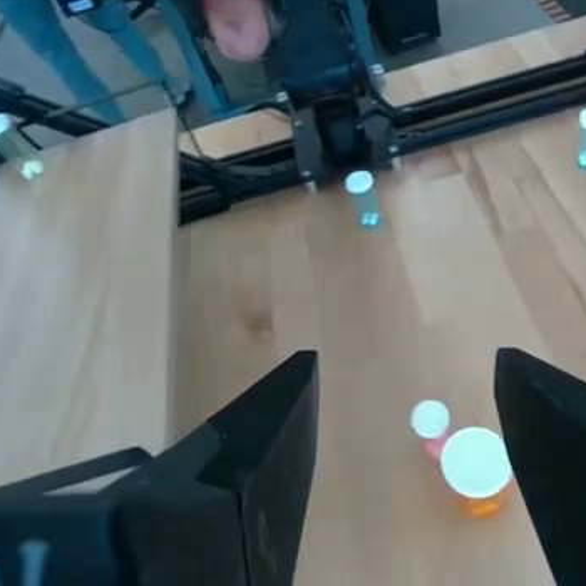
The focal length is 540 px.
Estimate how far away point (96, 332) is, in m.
0.389
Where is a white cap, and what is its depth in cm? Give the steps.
Location: (474, 462)
Edges: (463, 429), (486, 497)
Span in pixels = √((486 - 463)² + (497 - 429)²) = 72 px
Actual span ≈ 4.6 cm
Depth = focal length × actual span / span in pixels = 540 × 4.6 / 72 = 34.5 cm
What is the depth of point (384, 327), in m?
0.520
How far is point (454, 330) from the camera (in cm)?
50.1
